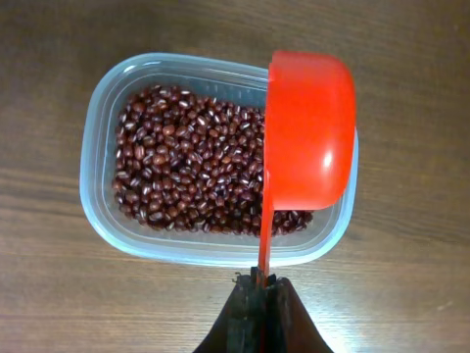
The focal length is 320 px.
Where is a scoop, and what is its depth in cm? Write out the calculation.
Position in the image: (309, 99)
Edge pixels: (265, 163), (350, 167)
Apparent span = sqrt((350 - 265)^2 + (167 - 163)^2) = 85 px
Real span: about 2.6 cm
Depth = focal length * real span / apparent span = 320 * 2.6 / 85 = 9.8 cm
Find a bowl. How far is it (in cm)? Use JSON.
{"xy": [231, 81], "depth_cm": 19.6}
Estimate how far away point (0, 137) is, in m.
0.22
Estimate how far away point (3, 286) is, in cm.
22.1
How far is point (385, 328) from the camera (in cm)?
29.6
